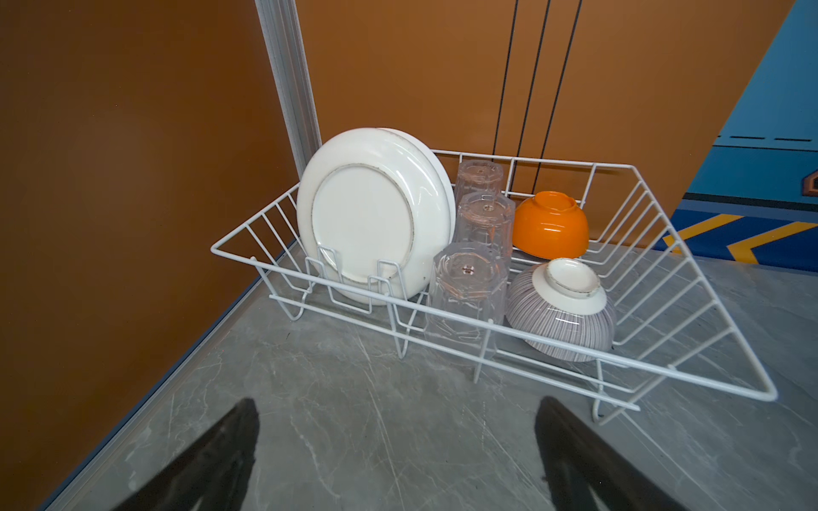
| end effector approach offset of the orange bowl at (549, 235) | 29.8 centimeters |
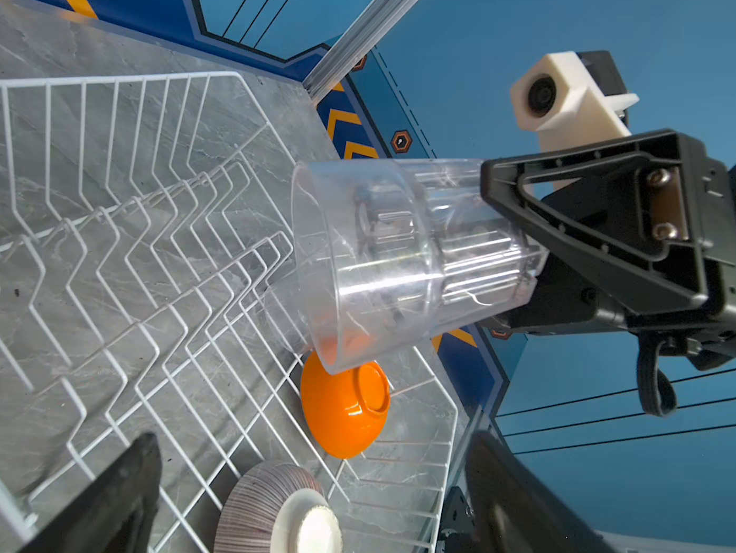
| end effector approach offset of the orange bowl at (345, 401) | 19.9 centimeters |
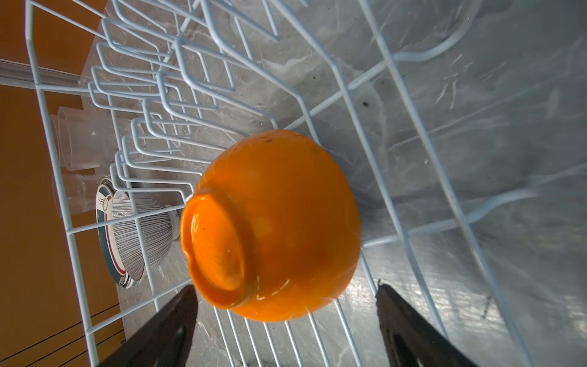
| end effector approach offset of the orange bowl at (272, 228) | 1.0 centimeters |
